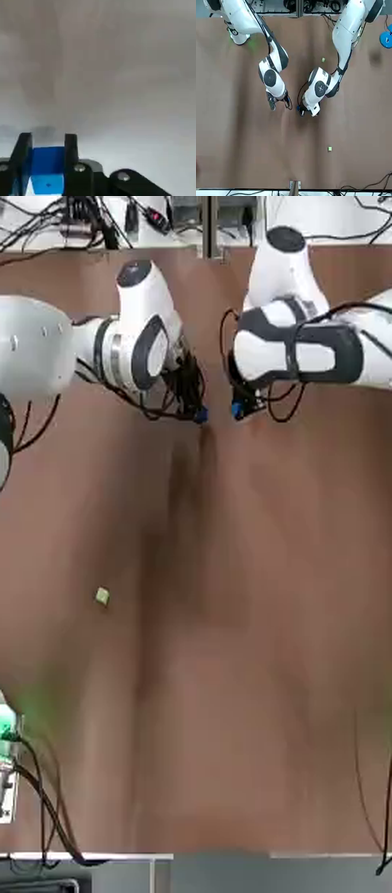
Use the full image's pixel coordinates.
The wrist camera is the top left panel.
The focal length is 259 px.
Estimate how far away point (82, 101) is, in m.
0.164
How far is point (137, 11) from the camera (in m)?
0.138
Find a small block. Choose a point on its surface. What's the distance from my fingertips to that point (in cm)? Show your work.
Where the fingertips would meet: pixel (49, 147), depth ~ 15.6 cm
Small block: pixel (47, 167), depth ~ 14.2 cm
Ahead = object depth - fingertip depth = 14.2 - 15.6 = -1.4 cm
Right of the fingertips ~ 0.0 cm
Down from the fingertips ~ 0.6 cm
Straight-line distance = sqrt(ahead**2 + right**2 + down**2) = sqrt((-1.4)**2 + 0.0**2 + 0.6**2) = 1.5 cm
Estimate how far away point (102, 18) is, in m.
0.140
